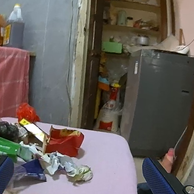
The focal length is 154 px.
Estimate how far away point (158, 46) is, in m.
1.515
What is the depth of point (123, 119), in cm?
142.8
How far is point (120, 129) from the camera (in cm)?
148.7
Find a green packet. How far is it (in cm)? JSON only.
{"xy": [3, 149], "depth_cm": 25.6}
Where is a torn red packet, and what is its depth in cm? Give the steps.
Location: (66, 142)
Opposite edges: (49, 139), (81, 144)
Apparent size = sqrt((81 - 49)^2 + (144 - 139)^2) = 32 px
Physical size: about 7.0 cm
Distance from the camera = focal length * physical size / apparent size = 154 * 7.0 / 32 = 33.7 cm
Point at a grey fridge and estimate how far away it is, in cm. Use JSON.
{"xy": [160, 100], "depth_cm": 99.4}
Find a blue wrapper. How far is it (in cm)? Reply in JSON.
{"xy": [30, 168], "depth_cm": 23.1}
